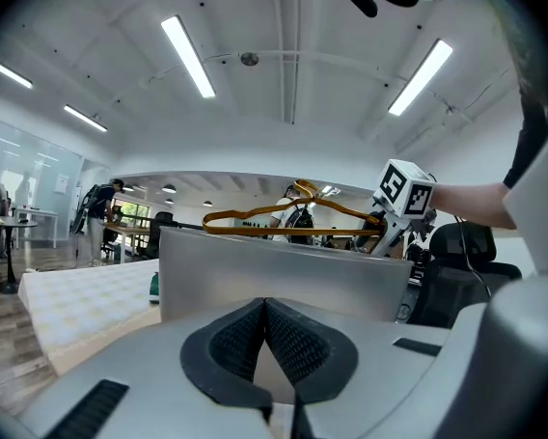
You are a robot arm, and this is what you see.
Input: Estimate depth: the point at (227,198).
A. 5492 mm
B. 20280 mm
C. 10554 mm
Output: A
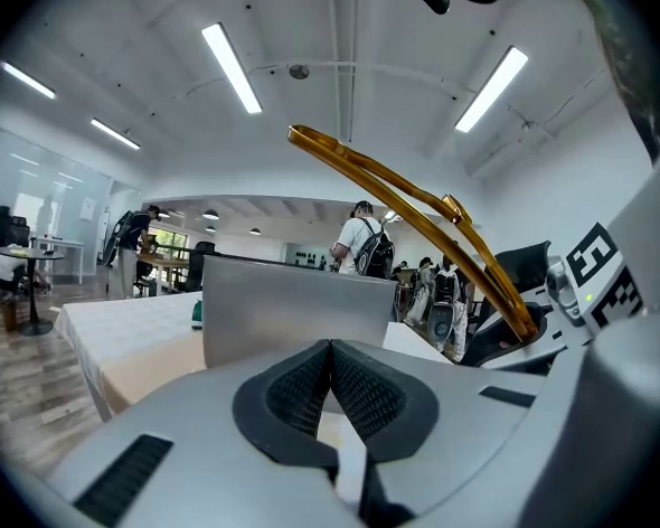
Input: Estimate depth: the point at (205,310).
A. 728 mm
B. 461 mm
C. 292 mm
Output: C
